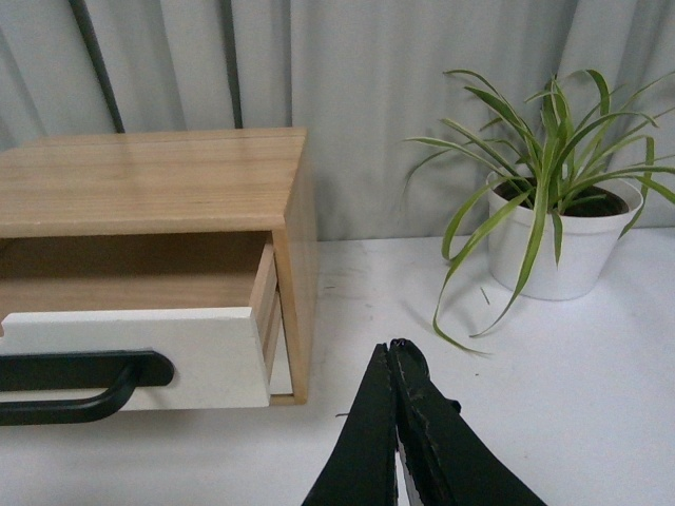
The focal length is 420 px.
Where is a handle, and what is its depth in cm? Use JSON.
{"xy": [143, 368], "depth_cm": 24.3}
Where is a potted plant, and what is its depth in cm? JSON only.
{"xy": [525, 229], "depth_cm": 50.4}
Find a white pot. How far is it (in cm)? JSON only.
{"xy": [589, 237], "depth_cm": 48.1}
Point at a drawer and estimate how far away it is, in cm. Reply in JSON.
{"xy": [193, 297], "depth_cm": 35.8}
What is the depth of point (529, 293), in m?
0.554
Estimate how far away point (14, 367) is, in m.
0.241
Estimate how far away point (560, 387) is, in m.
0.430
